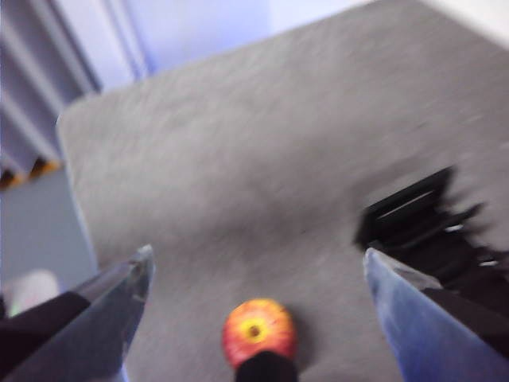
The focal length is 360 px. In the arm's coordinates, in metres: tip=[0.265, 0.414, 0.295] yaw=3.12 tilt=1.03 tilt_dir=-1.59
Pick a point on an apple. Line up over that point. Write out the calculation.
Apple: at (258, 325)
Spot straight below the gripper: below the image
Offset right in the image ≈ 0.000 m
Offset up in the image ≈ 0.041 m
Image right, in the arm's axes = (cos(yaw), sin(yaw)) = (cos(3.12), sin(3.12)) = (-1.000, 0.022)
Image up, in the arm's axes = (-sin(yaw), cos(yaw)) = (-0.022, -1.000)
Move = offset right × image right + offset up × image up = 0.000 × (-1.000, 0.022) + 0.041 × (-0.022, -1.000) = (-0.001, -0.041) m
Target = tip + move = (0.265, 0.414) + (-0.001, -0.041) = (0.264, 0.373) m
Length of the move = √((-0.001)² + (-0.041)²) = 0.041 m
Lined up to begin with (within 0.02 m)? 0.041 ≥ 0.02, so no
